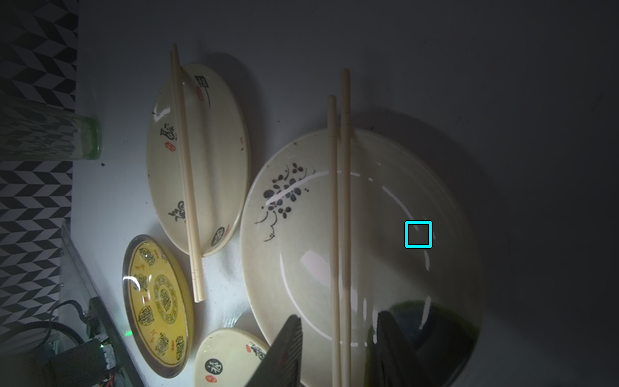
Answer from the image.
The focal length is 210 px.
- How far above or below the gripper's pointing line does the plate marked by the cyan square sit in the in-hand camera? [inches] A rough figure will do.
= up: 1
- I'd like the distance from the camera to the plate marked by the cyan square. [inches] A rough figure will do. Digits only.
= 4
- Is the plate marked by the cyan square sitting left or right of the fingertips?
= right
